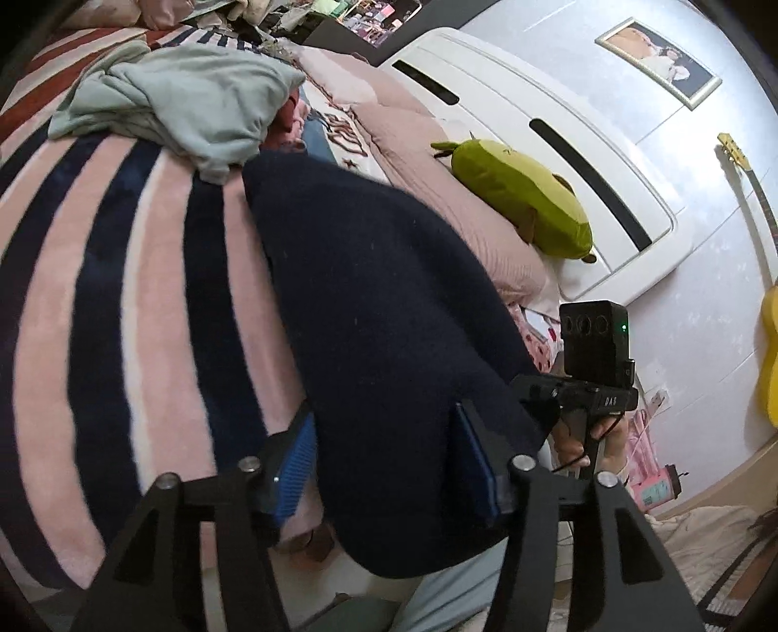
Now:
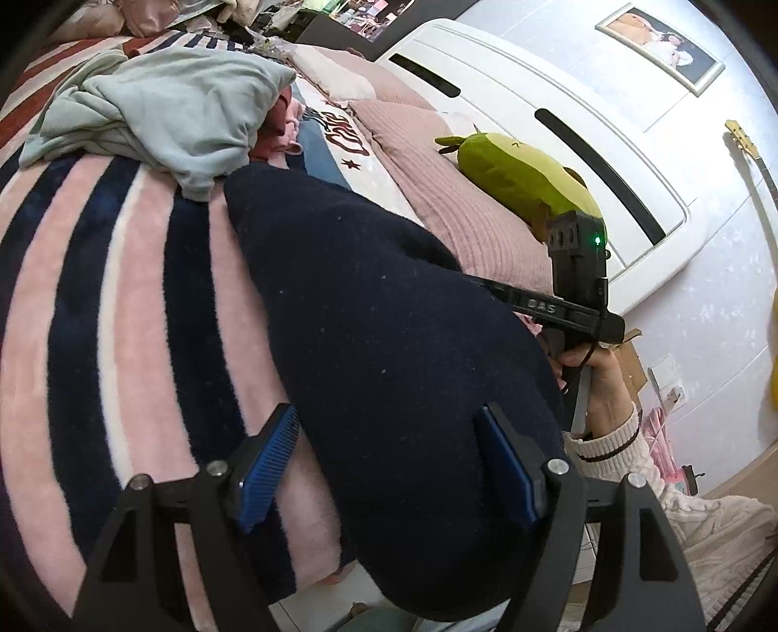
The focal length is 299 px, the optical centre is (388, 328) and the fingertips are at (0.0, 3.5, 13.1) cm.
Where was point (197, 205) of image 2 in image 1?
[213, 187]
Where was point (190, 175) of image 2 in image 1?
[209, 160]
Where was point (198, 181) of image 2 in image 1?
[215, 166]
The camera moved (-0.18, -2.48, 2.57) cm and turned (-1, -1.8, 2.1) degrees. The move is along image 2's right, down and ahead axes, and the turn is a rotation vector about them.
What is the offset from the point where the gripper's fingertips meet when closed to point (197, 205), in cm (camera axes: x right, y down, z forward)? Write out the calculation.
Same point in image 1: (213, 187)
Lens distortion: significant, but it mostly cancels in the depth
Corrected for the turn = (213, 187) rotated by (1, 1.8, -2.1) degrees = (219, 189)
Disparity in x = 219 − 197 = 22 px
Pixels from centre = 219 − 388 = -169 px
Depth = (focal length × move right − pixels from centre × move ahead) ÷ disparity = (299 × (-0.18) − (-169) × 2.57) ÷ 22 = (-53.82 − (-434.33)) ÷ 22 = 380.51 ÷ 22 = 17.3 cm
Right of the camera ≈ -14.0 cm
Down from the camera ≈ -9.1 cm
Offset = (right, down, depth) − fingertips = (-14.0, -9.1, 17.3) − (0.0, 3.5, 13.1) = (-14.0, -12.6, 4.2) cm
Between the fingers? no
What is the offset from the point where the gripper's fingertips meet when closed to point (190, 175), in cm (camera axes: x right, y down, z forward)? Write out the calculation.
Same point in image 1: (209, 160)
Lens distortion: significant, but it mostly cancels in the depth
Corrected for the turn = (209, 160) rotated by (1, 1.8, -2.1) degrees = (214, 163)
Disparity in x = 214 − 190 = 24 px
Pixels from centre = 214 − 388 = -174 px
Depth = (focal length × move right − pixels from centre × move ahead) ÷ disparity = (299 × (-0.18) − (-174) × 2.57) ÷ 24 = (-53.82 − (-447.18)) ÷ 24 = 393.36 ÷ 24 = 16.4 cm
Right of the camera ≈ -14.7 cm
Down from the camera ≈ -11.4 cm
Offset = (right, down, depth) − fingertips = (-14.7, -11.4, 16.4) − (0.0, 3.5, 13.1) = (-14.7, -14.9, 3.3) cm
Between the fingers? no
